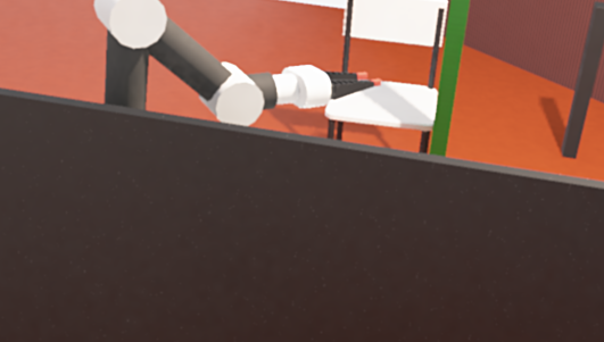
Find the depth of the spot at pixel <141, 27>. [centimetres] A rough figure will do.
111

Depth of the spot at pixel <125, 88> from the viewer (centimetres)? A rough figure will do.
115

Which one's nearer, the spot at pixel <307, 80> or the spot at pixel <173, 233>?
spot at pixel <173, 233>

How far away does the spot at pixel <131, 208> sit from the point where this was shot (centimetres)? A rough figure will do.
108

